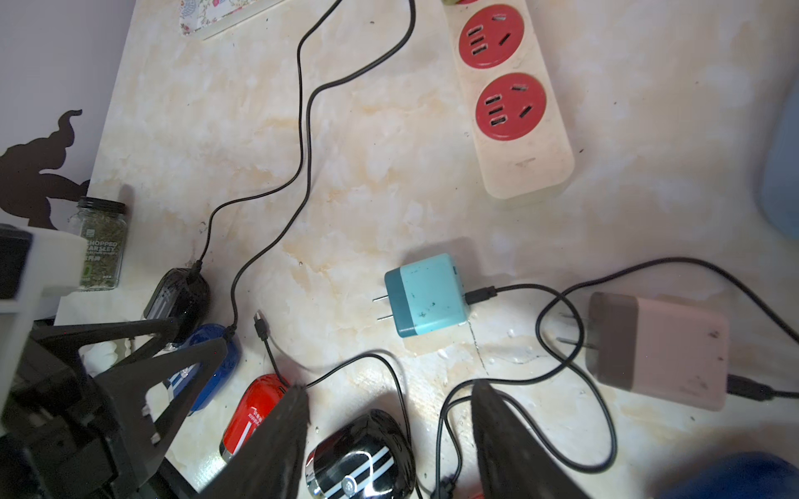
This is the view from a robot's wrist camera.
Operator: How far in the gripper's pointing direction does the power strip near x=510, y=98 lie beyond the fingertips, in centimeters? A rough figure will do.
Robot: 12 centimeters
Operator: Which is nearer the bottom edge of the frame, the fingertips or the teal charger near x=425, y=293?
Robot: the fingertips
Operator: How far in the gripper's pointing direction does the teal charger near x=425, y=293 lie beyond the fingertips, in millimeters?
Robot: 80 millimeters
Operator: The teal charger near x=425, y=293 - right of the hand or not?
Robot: yep
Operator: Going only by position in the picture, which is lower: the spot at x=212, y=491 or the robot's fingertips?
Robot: the spot at x=212, y=491
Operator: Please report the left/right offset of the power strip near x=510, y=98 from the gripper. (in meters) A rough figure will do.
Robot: right 0.07 meters
